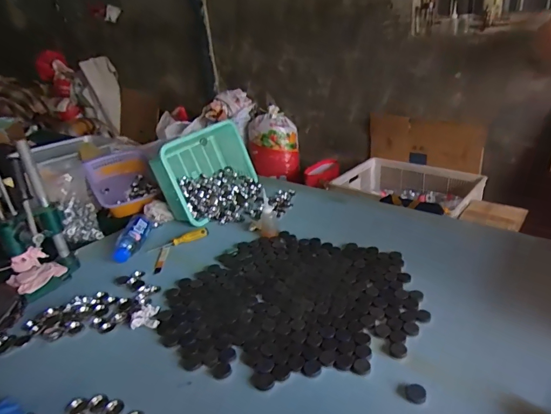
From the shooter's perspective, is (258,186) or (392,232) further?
(258,186)

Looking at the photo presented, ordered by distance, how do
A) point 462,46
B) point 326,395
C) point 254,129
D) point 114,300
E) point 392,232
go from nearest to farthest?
point 326,395, point 114,300, point 392,232, point 462,46, point 254,129

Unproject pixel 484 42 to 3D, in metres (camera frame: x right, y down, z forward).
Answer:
(1.085, -0.852, 1.896)

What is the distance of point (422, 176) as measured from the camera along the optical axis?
235.0 centimetres

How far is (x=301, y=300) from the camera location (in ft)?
2.967

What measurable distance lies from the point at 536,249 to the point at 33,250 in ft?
4.328

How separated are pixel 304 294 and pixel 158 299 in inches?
14.51

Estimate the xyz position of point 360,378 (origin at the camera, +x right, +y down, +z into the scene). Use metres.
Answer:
(0.160, 0.322, 0.711)

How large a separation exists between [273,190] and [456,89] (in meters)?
1.334

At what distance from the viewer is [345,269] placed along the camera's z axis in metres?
0.999

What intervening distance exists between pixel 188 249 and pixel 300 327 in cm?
49.8

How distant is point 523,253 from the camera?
0.935 meters

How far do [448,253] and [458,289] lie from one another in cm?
16.3

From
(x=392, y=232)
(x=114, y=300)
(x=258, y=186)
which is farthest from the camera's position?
(x=258, y=186)

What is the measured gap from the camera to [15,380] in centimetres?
84.4

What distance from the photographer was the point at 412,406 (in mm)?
642

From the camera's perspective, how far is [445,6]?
2079 millimetres

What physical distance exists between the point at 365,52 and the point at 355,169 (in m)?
0.739

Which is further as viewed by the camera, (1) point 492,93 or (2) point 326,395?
(1) point 492,93

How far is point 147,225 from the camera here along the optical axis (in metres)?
1.302

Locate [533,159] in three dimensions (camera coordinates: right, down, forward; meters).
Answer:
(1.398, -0.259, 1.960)

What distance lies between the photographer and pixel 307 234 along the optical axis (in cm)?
120.0
